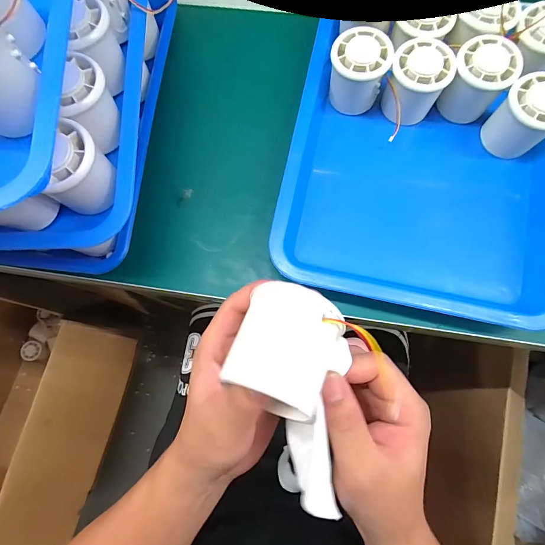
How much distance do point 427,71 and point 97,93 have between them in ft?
0.94

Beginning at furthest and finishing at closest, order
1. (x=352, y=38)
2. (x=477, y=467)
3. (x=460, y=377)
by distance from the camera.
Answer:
1. (x=460, y=377)
2. (x=477, y=467)
3. (x=352, y=38)

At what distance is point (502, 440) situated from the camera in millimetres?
566

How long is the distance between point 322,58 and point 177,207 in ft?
0.70

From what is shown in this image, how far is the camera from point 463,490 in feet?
1.98

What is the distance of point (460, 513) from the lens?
597mm

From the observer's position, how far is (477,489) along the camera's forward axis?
581 millimetres

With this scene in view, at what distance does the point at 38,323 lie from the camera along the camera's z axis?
0.99m

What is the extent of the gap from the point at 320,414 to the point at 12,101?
0.890 feet

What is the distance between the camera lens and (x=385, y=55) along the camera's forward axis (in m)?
0.31

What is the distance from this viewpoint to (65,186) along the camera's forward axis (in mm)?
235

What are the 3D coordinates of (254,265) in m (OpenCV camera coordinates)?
(-0.018, -0.007, 0.333)

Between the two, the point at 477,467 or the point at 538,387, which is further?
the point at 538,387

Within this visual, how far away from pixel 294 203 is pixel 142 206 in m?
0.15

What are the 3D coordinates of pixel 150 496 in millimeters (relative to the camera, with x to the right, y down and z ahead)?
(-86, 158, 232)

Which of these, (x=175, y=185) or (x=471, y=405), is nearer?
(x=175, y=185)

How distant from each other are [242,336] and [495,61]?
339 millimetres

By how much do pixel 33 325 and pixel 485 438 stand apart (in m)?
1.17

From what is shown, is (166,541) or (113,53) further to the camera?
(113,53)

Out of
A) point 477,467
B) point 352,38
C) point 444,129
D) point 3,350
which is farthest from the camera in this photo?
point 3,350

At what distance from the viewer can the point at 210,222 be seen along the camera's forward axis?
347 mm

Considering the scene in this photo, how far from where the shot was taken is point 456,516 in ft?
1.97

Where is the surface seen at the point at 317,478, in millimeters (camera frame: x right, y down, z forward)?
(24, 110, 176)
